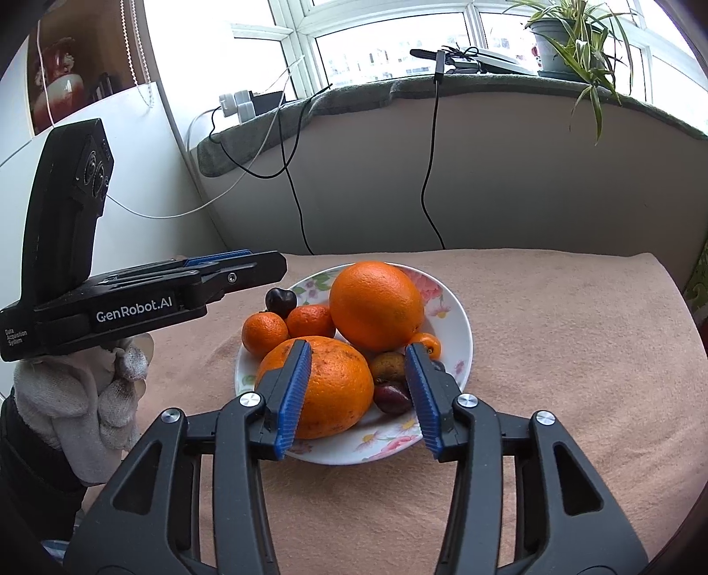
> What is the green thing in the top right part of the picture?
a potted plant
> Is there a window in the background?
Yes, there is a window in the background.
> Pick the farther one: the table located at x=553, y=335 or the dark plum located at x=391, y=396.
The table
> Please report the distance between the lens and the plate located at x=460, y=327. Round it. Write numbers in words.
Eighteen centimetres
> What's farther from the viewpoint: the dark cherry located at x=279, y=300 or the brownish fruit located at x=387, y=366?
The dark cherry
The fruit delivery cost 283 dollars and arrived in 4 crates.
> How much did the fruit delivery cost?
283 dollars
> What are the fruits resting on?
a plate
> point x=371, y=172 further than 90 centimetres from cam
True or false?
False
